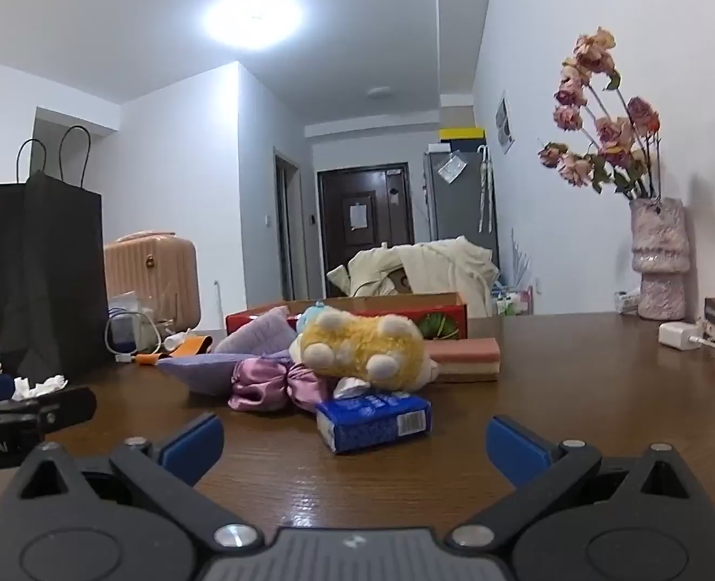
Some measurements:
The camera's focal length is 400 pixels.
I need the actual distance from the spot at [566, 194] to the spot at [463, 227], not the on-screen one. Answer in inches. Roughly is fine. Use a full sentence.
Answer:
The vector from the spot at [566, 194] to the spot at [463, 227] has a length of 72 inches.
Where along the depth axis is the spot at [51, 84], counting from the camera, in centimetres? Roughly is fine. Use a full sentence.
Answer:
The estimated depth of the spot at [51, 84] from the camera is 232 centimetres.
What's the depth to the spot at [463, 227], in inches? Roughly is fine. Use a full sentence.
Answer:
The spot at [463, 227] has a depth from the camera of 127 inches.
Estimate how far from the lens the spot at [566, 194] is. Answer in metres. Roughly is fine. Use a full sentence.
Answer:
The camera is separated from the spot at [566, 194] by 1.41 metres.
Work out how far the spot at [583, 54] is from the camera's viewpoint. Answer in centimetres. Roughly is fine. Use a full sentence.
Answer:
From the lens, the spot at [583, 54] is about 51 centimetres away.
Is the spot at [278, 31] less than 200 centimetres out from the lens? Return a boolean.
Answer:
false
